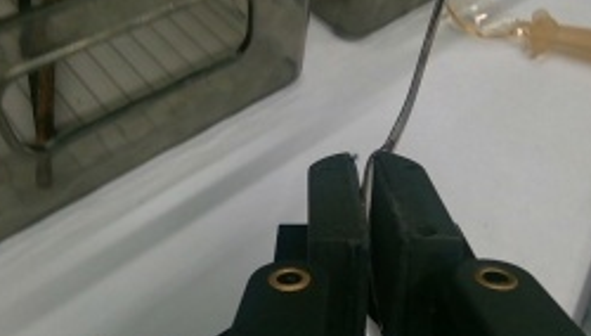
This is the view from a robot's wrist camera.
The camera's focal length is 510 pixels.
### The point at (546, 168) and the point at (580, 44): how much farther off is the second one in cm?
3.7 centimeters

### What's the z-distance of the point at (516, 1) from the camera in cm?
28.0 centimeters

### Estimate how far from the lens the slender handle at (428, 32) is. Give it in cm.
24.6 centimeters

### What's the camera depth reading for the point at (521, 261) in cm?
18.4 centimeters

